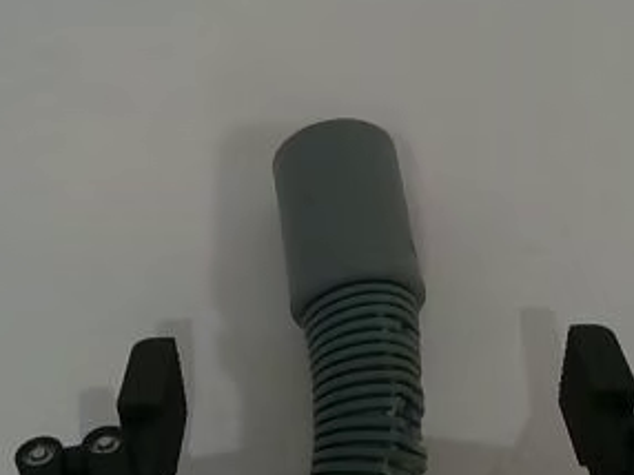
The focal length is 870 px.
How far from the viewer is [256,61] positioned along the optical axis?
0.730 feet

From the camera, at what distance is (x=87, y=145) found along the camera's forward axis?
21.3 cm

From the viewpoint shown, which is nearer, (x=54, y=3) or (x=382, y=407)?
(x=382, y=407)

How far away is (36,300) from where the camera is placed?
195 mm

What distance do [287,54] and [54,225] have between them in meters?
0.07

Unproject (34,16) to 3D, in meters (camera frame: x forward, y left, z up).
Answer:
(0.230, 0.073, 0.057)

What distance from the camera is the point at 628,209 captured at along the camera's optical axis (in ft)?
0.66

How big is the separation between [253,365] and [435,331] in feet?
0.13

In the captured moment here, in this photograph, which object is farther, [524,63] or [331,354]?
[524,63]

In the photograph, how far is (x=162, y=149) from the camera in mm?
212

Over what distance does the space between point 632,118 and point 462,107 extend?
1.65 inches

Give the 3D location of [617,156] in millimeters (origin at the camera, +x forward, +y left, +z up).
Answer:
(208, -72, 19)

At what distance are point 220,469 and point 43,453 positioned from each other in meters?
0.04

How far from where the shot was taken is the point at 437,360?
186 mm

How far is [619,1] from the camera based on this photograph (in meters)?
0.23

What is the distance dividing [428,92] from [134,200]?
0.08 m

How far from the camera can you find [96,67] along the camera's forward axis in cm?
22.3

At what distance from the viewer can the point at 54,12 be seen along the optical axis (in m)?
0.23

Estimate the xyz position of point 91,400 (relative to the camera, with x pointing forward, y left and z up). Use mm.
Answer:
(185, 48, -35)

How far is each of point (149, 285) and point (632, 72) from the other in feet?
0.43
